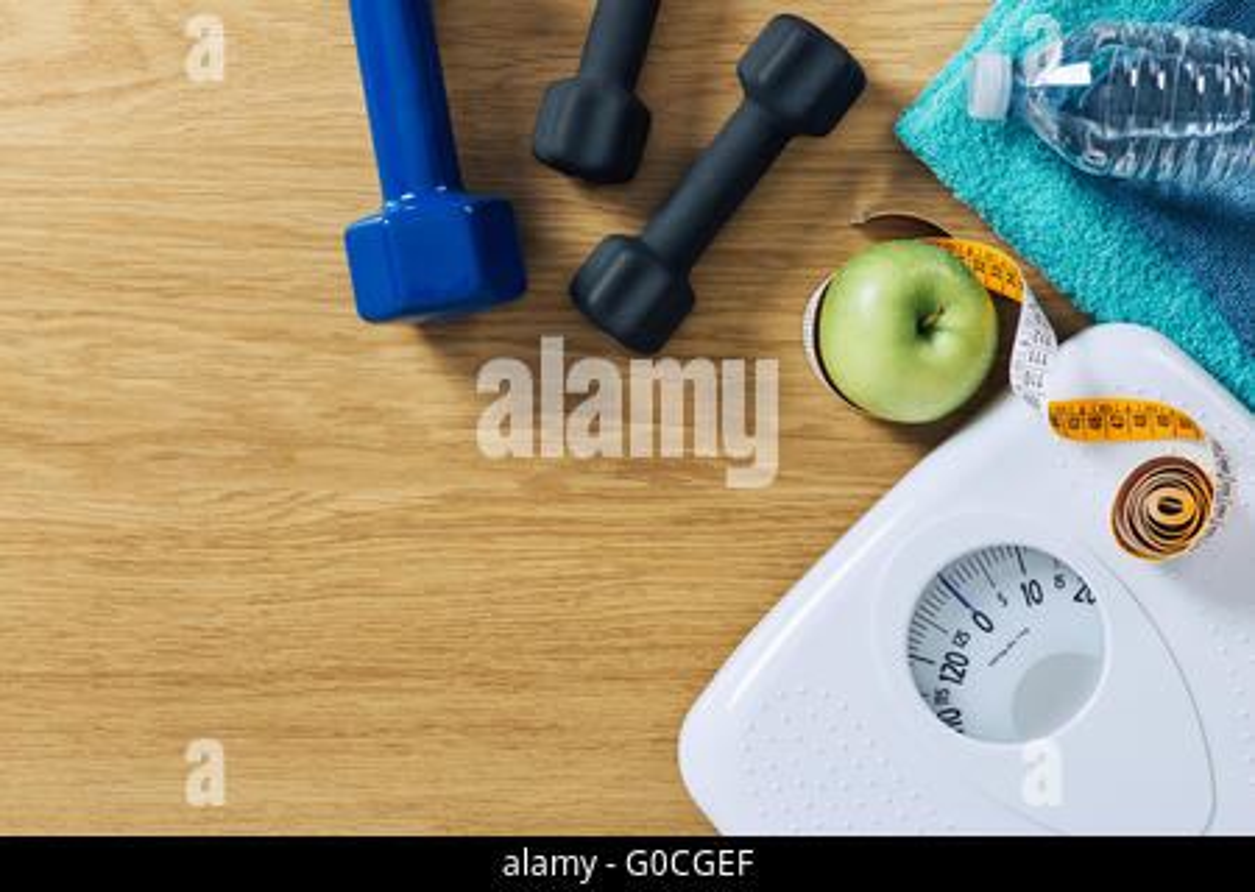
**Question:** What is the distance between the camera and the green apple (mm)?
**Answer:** 724 millimetres.

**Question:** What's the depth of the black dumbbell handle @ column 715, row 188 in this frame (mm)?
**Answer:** 742 millimetres.

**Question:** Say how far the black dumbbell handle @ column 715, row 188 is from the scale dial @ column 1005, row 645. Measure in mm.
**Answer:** 242 millimetres.

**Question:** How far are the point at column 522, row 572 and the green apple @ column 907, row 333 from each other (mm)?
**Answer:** 214 millimetres.

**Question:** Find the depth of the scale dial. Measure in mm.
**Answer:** 732 millimetres.

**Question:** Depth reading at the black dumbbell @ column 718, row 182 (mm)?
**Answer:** 742 millimetres.

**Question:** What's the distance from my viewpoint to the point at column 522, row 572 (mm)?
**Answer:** 786 millimetres.

